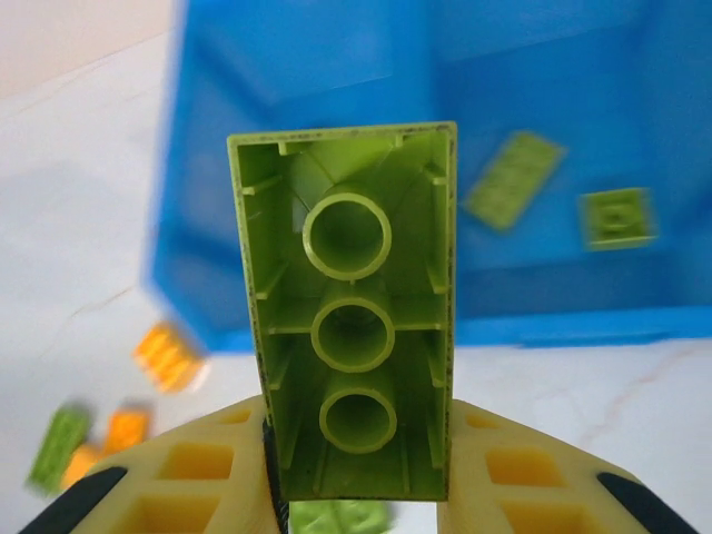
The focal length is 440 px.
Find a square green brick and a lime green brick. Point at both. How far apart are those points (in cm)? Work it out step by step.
Square green brick: at (616, 216), depth ~ 25.8 cm
Lime green brick: at (527, 158), depth ~ 29.1 cm
Gap in the image plane ~ 5.8 cm
Depth gap = 29.1 - 25.8 = 3.3 cm
Distance = sqrt(gap in the image plane**2 + depth gap**2) = sqrt(5.8**2 + 3.3**2) = 6.7 cm
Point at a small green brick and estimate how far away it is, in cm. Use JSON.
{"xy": [70, 423], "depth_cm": 36.1}
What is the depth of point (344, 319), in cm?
8.7
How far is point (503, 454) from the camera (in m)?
0.070
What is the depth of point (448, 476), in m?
0.068
